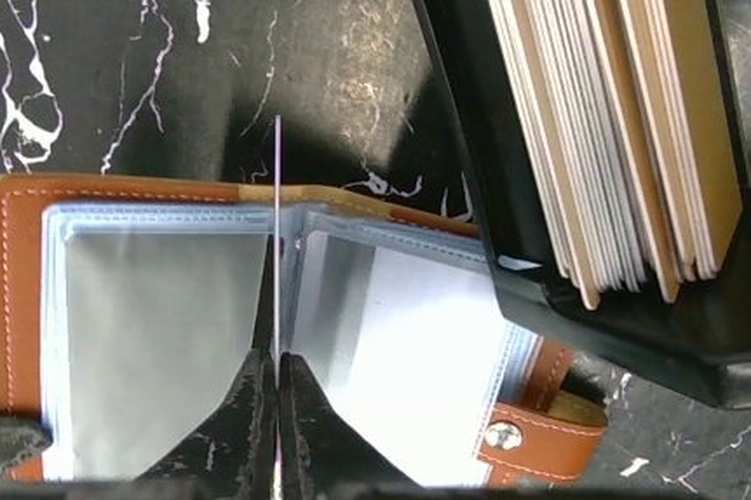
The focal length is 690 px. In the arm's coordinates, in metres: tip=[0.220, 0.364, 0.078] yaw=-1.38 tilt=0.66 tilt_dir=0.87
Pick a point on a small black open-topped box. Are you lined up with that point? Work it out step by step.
Small black open-topped box: at (746, 338)
Spot straight below the gripper: (366, 291)
Offset right in the picture ≈ 0.081 m
Offset up in the picture ≈ 0.028 m (measured parallel to the ground, though from here the point appears below the landing spot)
Picture right, in the arm's axes = (cos(yaw), sin(yaw)) = (cos(-1.38), sin(-1.38)) = (0.190, -0.982)
Picture up, in the arm's axes = (-sin(yaw), cos(yaw)) = (0.982, 0.190)
Move = offset right × picture right + offset up × picture up = 0.081 × (0.190, -0.982) + 0.028 × (0.982, 0.190) = (0.043, -0.074) m
New position = tip + move = (0.220, 0.364) + (0.043, -0.074) = (0.263, 0.290) m
Length of the move = √(0.043² + (-0.074)²) = 0.086 m
Lined up (within 0.02 m)? 0.086 ≥ 0.02, so no
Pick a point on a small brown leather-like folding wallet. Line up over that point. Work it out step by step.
Small brown leather-like folding wallet: at (131, 283)
Spot straight below the gripper: (366, 291)
Offset right in the picture ≈ -0.043 m
Offset up in the picture ≈ 0.012 m
Picture right, in the arm's axes = (cos(yaw), sin(yaw)) = (cos(-1.38), sin(-1.38)) = (0.190, -0.982)
Picture up, in the arm's axes = (-sin(yaw), cos(yaw)) = (0.982, 0.190)
Move = offset right × picture right + offset up × picture up = -0.043 × (0.190, -0.982) + 0.012 × (0.982, 0.190) = (0.004, 0.045) m
New position = tip + move = (0.220, 0.364) + (0.004, 0.045) = (0.224, 0.409) m
Length of the move = √(0.004² + 0.045²) = 0.045 m
Lined up already (within 0.02 m)? 0.045 ≥ 0.02, so no
